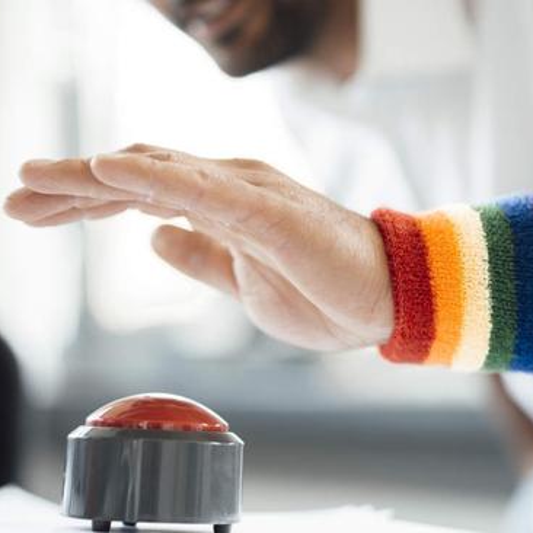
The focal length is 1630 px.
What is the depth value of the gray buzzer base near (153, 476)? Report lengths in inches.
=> 28.0 in or so.
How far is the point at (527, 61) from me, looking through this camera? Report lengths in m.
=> Estimated at 1.100 m.
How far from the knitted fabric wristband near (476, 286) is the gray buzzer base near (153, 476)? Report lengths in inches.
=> Around 8.0 in.
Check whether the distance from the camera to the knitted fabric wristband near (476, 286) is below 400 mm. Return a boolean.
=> False
